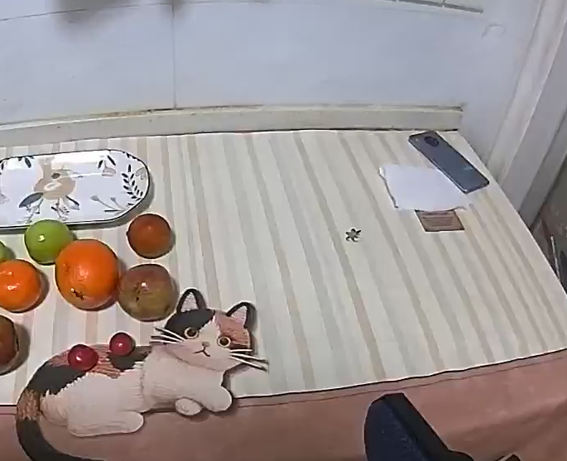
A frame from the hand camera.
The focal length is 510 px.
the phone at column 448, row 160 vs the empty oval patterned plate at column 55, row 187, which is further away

the phone

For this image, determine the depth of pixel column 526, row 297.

around 69.2 centimeters

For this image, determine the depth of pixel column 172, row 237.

around 64.6 centimeters

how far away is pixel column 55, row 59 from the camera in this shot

around 69.0 centimeters

